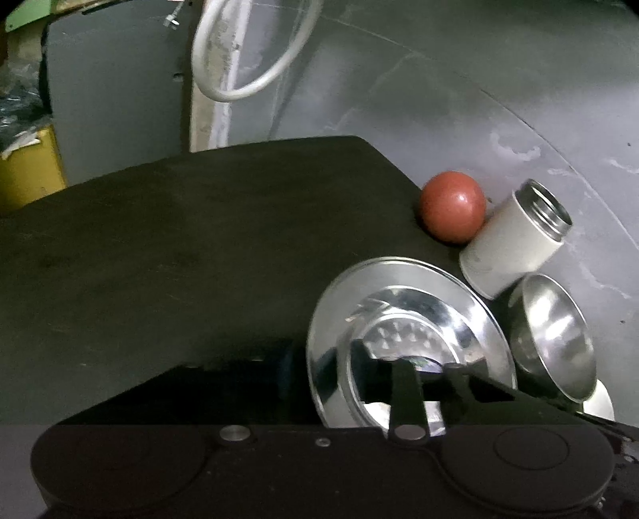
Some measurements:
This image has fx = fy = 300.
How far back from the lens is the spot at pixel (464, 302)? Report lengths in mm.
~202 mm

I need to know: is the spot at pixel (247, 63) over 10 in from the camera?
yes

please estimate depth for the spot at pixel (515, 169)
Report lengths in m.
~0.241 m

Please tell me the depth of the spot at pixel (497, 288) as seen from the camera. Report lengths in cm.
~24.7 cm

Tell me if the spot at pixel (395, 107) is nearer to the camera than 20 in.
yes

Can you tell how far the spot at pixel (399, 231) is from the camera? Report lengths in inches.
~10.9 in

